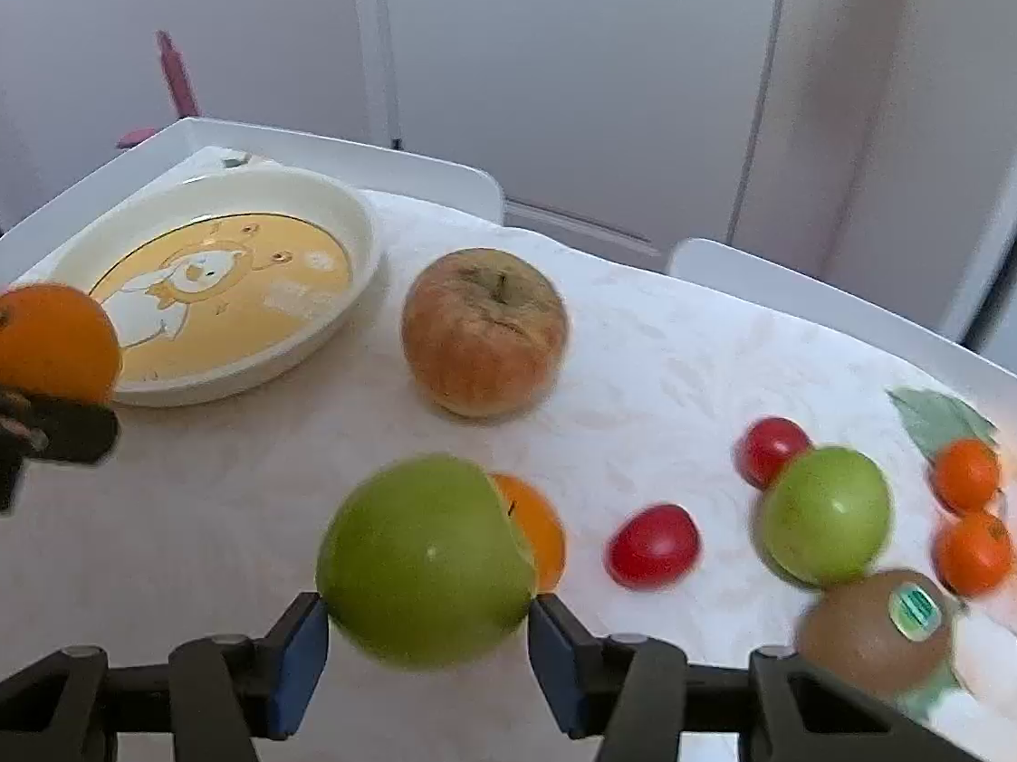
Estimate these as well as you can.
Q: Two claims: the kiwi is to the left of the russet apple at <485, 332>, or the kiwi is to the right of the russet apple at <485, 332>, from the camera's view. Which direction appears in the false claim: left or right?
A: left
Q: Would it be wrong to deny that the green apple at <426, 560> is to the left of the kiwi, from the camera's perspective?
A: yes
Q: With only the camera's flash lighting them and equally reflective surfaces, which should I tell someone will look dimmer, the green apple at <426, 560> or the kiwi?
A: the kiwi
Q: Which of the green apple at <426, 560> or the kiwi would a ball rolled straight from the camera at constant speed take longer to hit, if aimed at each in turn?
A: the kiwi
